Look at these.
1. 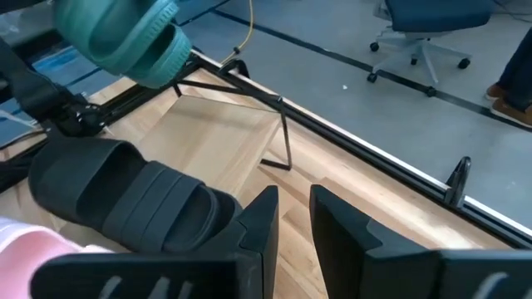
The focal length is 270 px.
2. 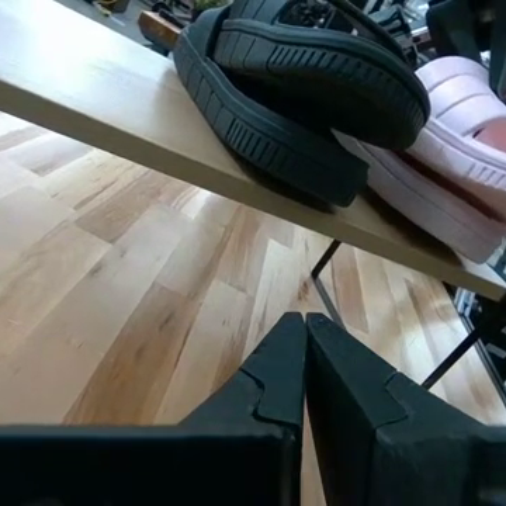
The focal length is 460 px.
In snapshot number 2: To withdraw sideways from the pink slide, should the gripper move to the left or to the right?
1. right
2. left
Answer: 2. left
